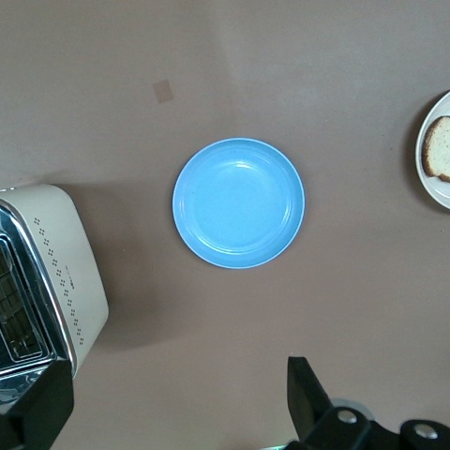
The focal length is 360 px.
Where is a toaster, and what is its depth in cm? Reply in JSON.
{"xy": [18, 241], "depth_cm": 39.0}
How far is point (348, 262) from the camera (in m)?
0.59
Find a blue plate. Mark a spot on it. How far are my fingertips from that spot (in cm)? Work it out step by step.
Where the fingertips would meet: pixel (182, 366), depth ≈ 16.4 cm
Blue plate: pixel (238, 192), depth ≈ 55.9 cm
Forward = object depth - fingertip depth = 55.9 - 16.4 = 39.5 cm
Right of the fingertips ≈ 6.1 cm
Down from the fingertips ≈ -11.8 cm
Straight-line distance = sqrt(forward^2 + right^2 + down^2) = sqrt(39.5^2 + 6.1^2 + (-11.8)^2) = 41.7 cm
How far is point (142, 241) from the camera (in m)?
0.58
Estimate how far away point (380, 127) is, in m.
0.55
